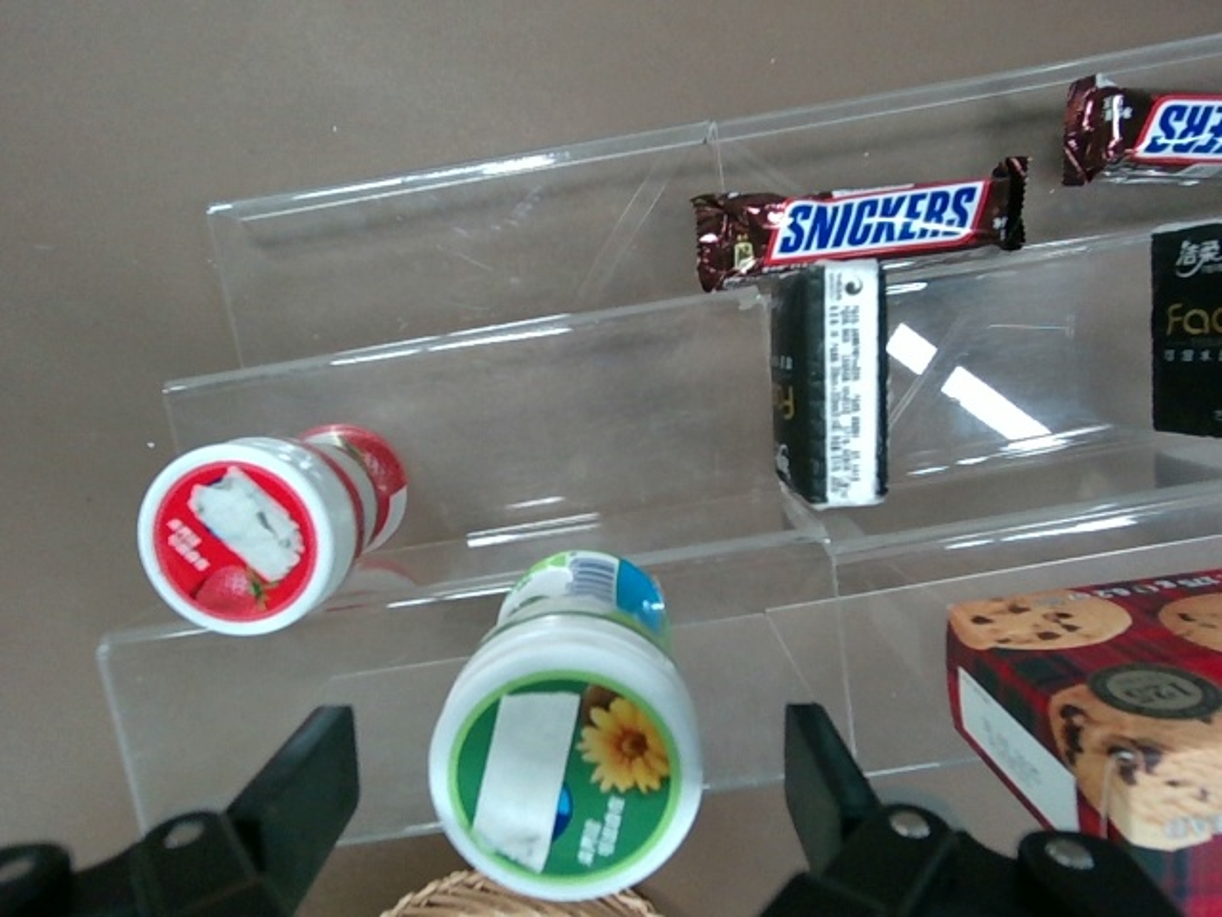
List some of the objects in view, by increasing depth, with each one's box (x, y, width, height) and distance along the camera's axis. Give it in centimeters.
- white green-labeled bottle: [430, 550, 273, 350], 14.2 cm
- red cookie box: [947, 569, 275, 348], 15.8 cm
- white red-lidded bottle: [137, 436, 266, 200], 19.9 cm
- black small box: [771, 260, 117, 248], 22.1 cm
- black small box: [1151, 222, 71, 215], 25.0 cm
- Snickers candy bar: [1064, 75, 158, 110], 30.8 cm
- Snickers candy bar: [691, 157, 336, 133], 31.8 cm
- clear acrylic display shelf: [99, 36, 1123, 805], 36.0 cm

